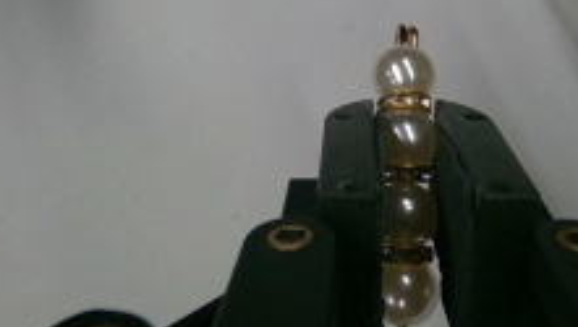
Relative to the camera, point [304, 3] sits at a depth of 187 mm.
The picture puts point [380, 6] at a depth of 182 mm.
The Euclidean distance from point [380, 6] to point [537, 53] measures 52 mm.
The estimated depth of point [312, 51] from the camera is 183 mm.
The distance between the lens and point [537, 53] is 168 mm.
